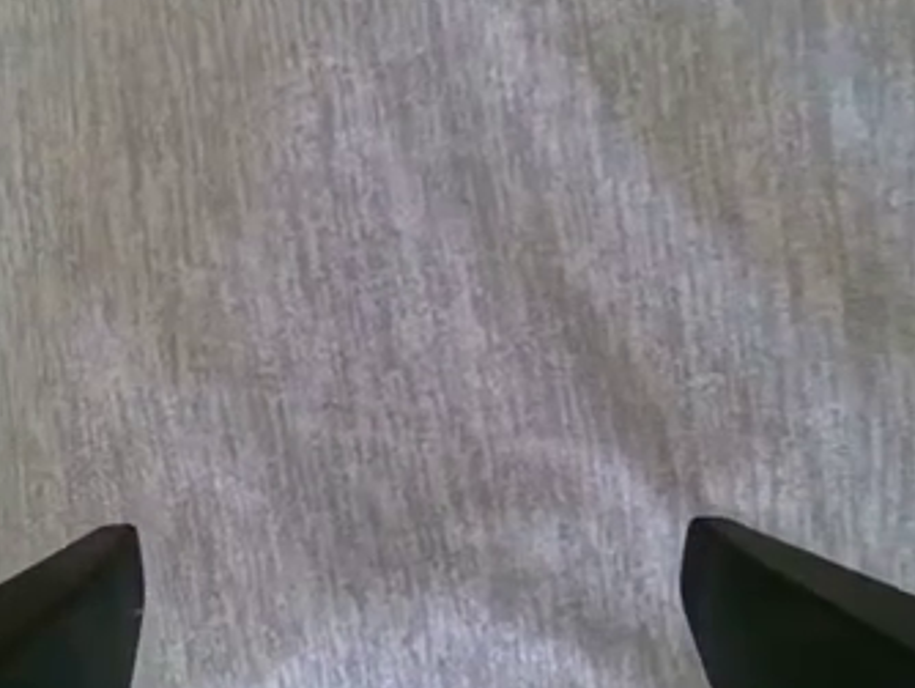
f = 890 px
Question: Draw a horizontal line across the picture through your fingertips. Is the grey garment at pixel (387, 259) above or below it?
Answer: Above.

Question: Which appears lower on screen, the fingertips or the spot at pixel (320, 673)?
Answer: The spot at pixel (320, 673).

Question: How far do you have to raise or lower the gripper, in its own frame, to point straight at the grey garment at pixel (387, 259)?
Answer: 29 mm up.

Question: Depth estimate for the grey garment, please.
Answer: 157 mm.

